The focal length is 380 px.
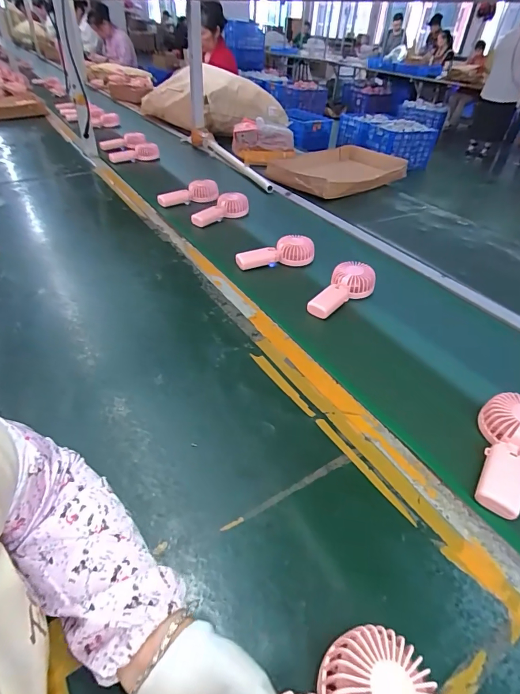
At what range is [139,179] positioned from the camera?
1.23m

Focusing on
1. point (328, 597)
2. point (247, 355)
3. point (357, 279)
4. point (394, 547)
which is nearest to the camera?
point (328, 597)

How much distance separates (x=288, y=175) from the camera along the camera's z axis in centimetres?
118.8

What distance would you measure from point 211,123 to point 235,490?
1.52 meters

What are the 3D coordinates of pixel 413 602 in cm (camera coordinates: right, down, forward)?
(14.7, 24.5, 37.0)

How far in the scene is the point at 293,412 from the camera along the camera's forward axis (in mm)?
534

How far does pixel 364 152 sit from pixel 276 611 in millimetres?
1548

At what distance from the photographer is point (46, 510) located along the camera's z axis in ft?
1.10

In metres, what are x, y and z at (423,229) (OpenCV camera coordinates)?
(0.467, -0.335, 1.070)

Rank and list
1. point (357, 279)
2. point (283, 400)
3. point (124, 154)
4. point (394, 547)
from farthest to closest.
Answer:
point (124, 154)
point (357, 279)
point (283, 400)
point (394, 547)

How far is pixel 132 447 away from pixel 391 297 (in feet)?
1.90

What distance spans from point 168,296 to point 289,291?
0.26 metres

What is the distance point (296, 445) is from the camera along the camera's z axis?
19.42 inches

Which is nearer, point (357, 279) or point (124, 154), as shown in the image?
point (357, 279)

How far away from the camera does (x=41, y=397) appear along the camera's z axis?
0.53 meters

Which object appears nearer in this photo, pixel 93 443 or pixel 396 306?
pixel 93 443

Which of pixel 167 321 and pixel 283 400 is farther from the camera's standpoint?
pixel 167 321

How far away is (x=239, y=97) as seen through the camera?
1.53m

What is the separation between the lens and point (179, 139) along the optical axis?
1.60m

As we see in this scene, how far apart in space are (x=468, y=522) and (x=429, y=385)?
0.23 meters

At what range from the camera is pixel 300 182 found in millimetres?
1173

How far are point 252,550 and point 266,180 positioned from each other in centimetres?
112.3

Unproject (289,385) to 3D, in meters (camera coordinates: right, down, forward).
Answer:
(0.045, 0.057, 0.574)
